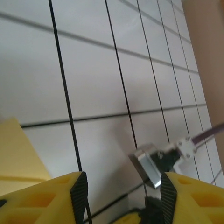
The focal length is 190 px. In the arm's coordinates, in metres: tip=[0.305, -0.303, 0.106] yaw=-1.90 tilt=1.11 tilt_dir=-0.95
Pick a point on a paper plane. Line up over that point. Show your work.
Paper plane: at (5, 158)
Going straight down, the gripper lands at: (35, 180)
Error right in the picture ≈ -0.025 m
Error up in the picture ≈ 0.016 m
Picture right, in the arm's axes = (cos(yaw), sin(yaw)) = (cos(-1.90), sin(-1.90)) = (-0.323, -0.946)
Picture up, in the arm's axes = (-sin(yaw), cos(yaw)) = (0.946, -0.323)
Move = error right * picture right + error up * picture up = -0.025 * (-0.323, -0.946) + 0.016 * (0.946, -0.323) = (0.023, 0.018) m
Goal = tip + move = (0.305, -0.303) + (0.023, 0.018) = (0.328, -0.285) m
Distance to move = sqrt(0.023^2 + 0.018^2) = 0.029 m
Lined up before moving (within 0.02 m)? 0.029 >= 0.02, so no
